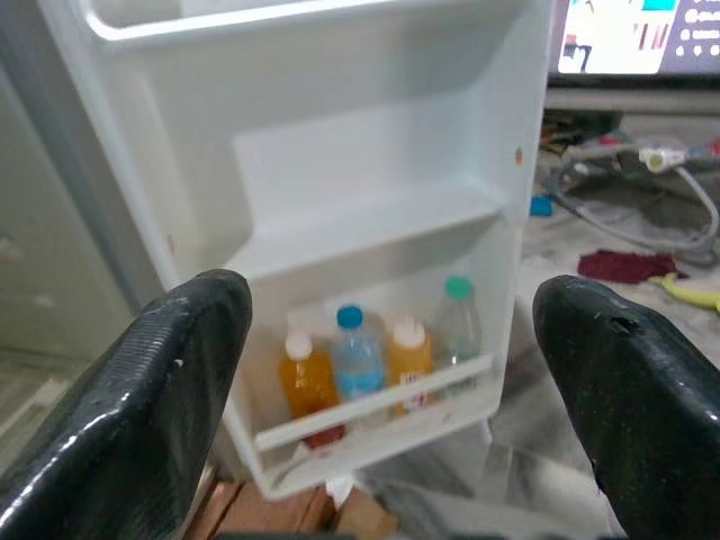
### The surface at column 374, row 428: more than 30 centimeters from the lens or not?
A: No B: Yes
B

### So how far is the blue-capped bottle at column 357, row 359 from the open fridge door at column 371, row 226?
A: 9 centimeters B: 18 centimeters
B

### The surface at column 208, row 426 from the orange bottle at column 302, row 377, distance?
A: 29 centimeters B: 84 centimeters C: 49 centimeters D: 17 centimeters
C

